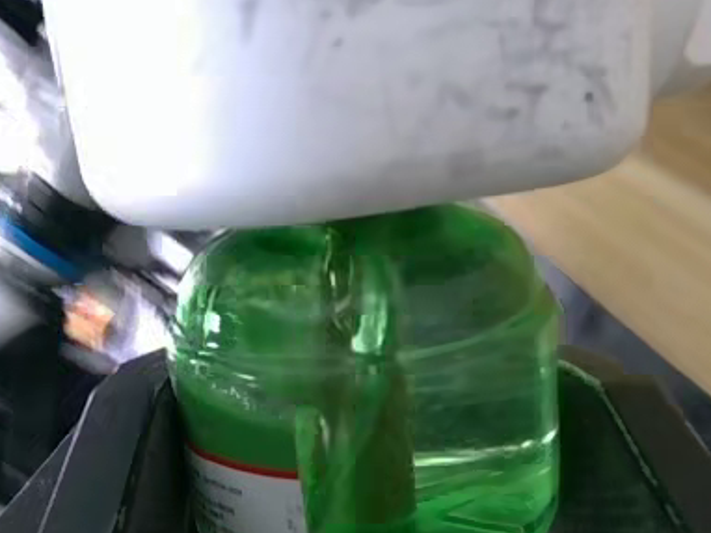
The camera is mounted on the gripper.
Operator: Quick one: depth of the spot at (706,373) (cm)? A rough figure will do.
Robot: 29 centimeters.
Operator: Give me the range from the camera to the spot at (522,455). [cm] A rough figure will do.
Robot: 7 centimeters.
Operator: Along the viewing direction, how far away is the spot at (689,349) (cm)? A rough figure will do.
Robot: 29 centimeters.
